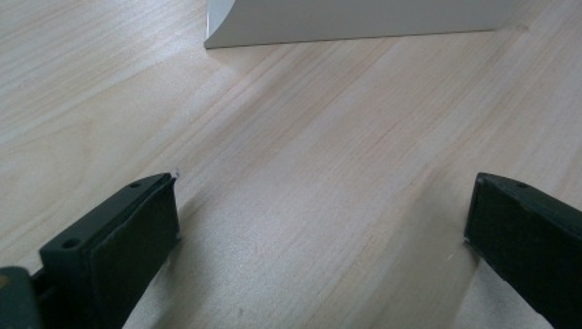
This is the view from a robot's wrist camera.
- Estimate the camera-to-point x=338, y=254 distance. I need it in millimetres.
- 96 mm.
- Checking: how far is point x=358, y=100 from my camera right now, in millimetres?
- 124 mm.
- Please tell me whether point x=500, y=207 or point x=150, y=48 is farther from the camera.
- Point x=150, y=48.
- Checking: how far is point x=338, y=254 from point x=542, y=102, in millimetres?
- 110 mm.
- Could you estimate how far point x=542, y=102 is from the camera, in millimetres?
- 124 mm.
